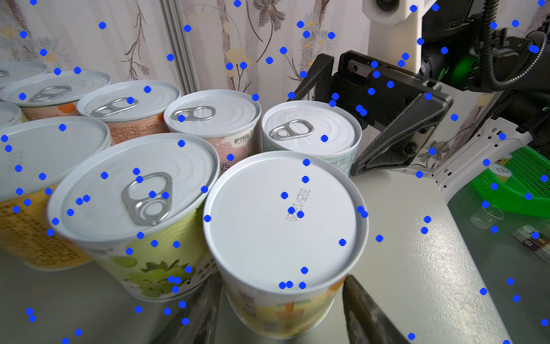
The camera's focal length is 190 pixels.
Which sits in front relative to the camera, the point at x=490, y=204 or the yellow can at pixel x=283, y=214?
the yellow can at pixel x=283, y=214
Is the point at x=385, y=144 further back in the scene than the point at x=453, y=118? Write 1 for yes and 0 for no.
0
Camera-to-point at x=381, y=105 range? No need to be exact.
18 cm
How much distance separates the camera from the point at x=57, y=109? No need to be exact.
16 cm
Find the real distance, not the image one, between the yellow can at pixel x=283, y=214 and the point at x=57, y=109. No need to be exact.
20 cm
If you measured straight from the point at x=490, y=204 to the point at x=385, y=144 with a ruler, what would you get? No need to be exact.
76 cm
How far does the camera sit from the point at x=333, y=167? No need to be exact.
10 cm
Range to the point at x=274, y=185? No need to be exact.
10 cm
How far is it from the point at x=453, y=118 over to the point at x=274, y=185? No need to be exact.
84 cm
